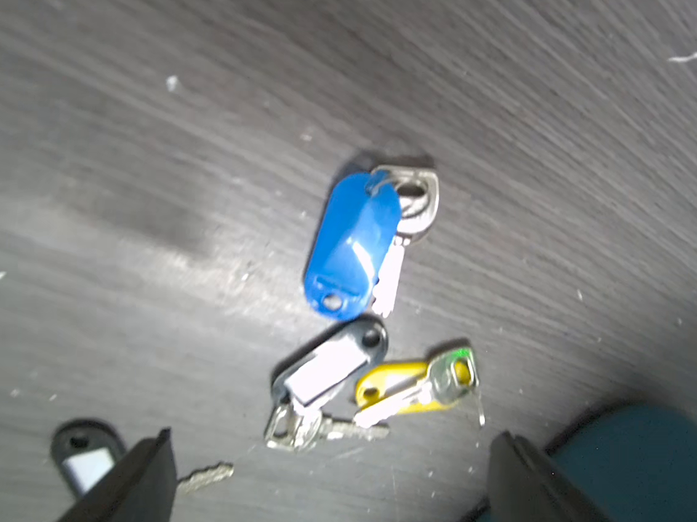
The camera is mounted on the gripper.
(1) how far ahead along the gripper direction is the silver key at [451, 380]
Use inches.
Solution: 2.4 in
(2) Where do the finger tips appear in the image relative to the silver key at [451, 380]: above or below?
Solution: below
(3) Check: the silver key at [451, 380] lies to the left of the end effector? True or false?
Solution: false
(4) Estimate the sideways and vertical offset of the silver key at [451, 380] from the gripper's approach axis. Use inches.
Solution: right 2.1 in, then down 1.5 in
